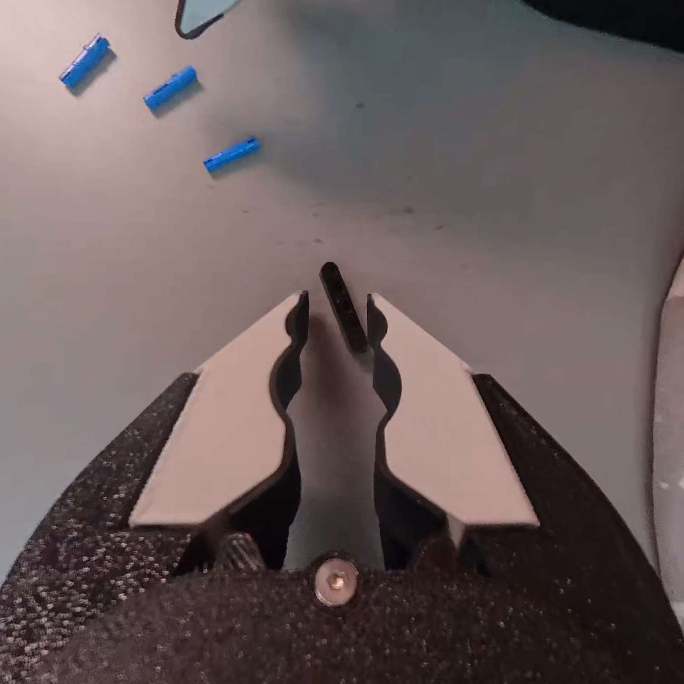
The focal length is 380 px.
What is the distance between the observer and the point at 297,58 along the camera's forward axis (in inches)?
6.53

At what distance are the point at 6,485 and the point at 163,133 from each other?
146mm

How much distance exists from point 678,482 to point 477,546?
168 mm

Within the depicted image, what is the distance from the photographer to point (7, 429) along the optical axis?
139 millimetres

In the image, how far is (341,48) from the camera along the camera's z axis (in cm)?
16.9

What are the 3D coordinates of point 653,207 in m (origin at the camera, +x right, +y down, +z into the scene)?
(0.158, -0.069, 0.192)

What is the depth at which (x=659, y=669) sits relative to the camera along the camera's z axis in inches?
1.88

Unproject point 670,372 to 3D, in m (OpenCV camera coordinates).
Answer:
(0.151, 0.014, 0.174)

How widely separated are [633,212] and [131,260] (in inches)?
9.26

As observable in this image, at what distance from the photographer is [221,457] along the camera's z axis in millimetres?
74

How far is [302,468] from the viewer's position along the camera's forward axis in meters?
0.16

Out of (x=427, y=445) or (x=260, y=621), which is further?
(x=427, y=445)

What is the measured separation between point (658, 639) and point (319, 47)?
0.21 meters

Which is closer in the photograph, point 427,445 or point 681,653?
point 681,653

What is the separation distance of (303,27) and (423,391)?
0.17 m

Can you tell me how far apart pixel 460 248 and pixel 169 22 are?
156 mm

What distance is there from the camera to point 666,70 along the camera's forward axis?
0.20 metres

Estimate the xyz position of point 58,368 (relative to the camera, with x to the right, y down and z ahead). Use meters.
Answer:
(-0.106, 0.010, 0.143)

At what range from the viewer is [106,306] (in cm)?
14.7

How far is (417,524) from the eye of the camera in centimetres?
7.1
